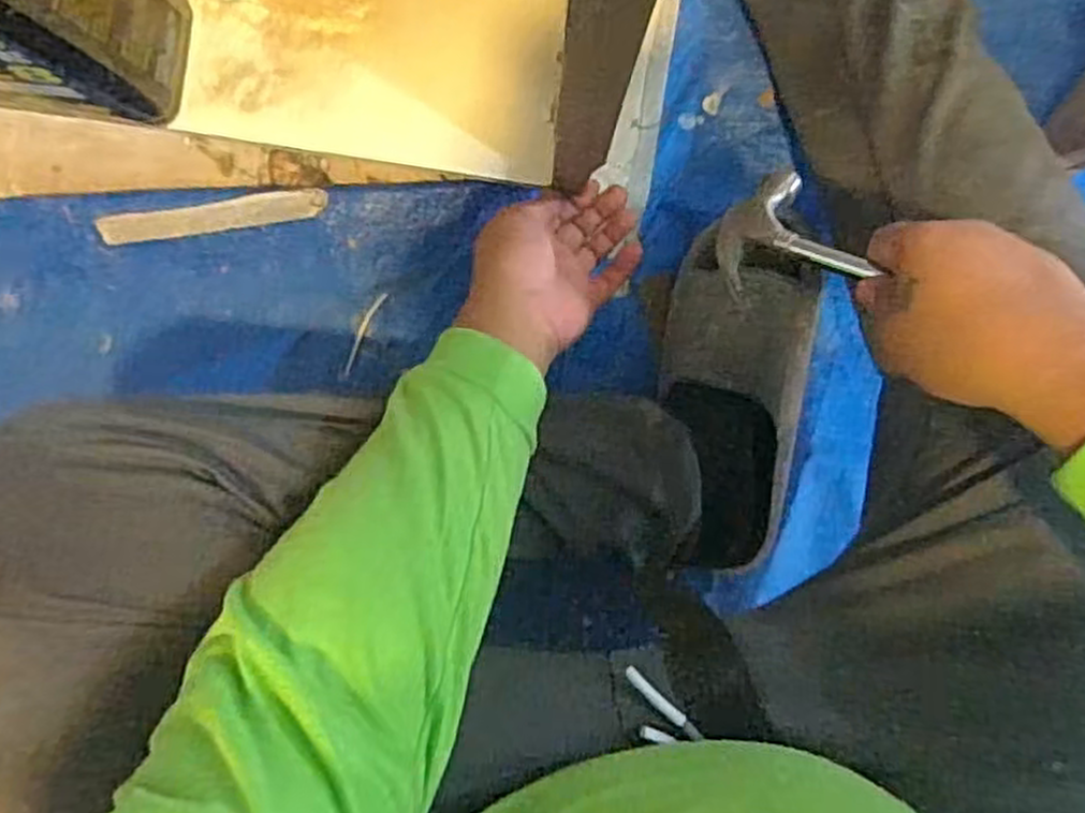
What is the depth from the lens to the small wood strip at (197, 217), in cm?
64.0
